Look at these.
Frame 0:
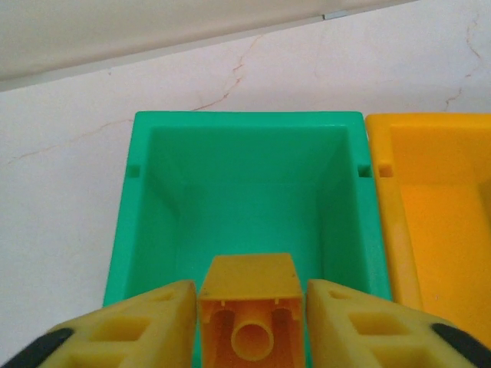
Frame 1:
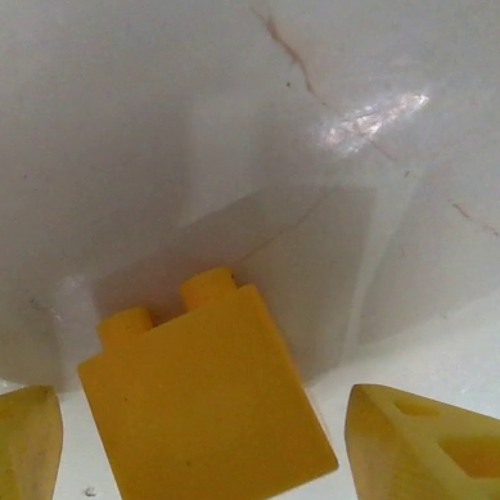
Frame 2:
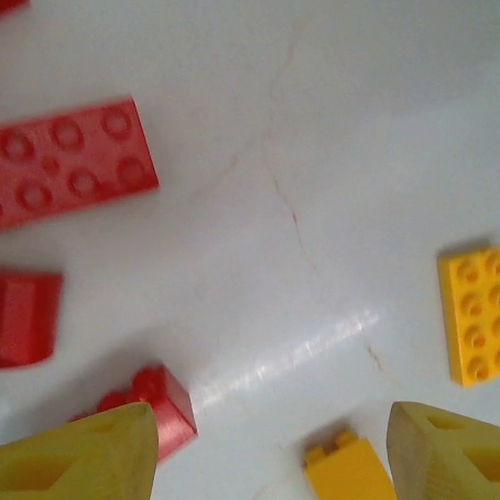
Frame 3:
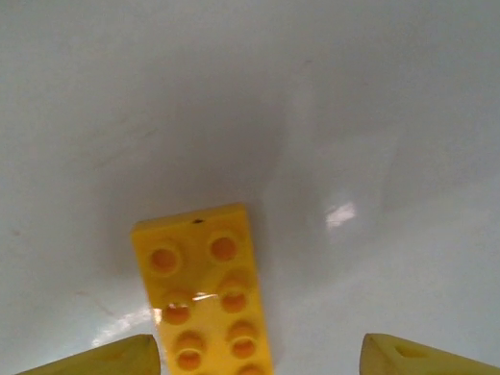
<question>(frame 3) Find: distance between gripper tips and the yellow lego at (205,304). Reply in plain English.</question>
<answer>2.2 centimetres, roughly.</answer>
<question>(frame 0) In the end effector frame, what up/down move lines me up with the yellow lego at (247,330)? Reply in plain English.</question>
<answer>I'd say 0.5 centimetres down.</answer>
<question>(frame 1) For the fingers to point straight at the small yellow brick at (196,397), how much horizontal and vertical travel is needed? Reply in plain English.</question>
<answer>Needs 0.1 centimetres to the left and 1.6 centimetres up to point at the small yellow brick at (196,397).</answer>
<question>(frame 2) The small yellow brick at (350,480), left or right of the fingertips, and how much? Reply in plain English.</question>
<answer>Estimate: 3.5 centimetres to the right.</answer>
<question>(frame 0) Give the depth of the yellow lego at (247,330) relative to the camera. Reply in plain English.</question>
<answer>That's 8.9 centimetres.</answer>
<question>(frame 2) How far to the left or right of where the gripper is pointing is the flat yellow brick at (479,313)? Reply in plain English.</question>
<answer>Should be 9.8 centimetres to the right.</answer>
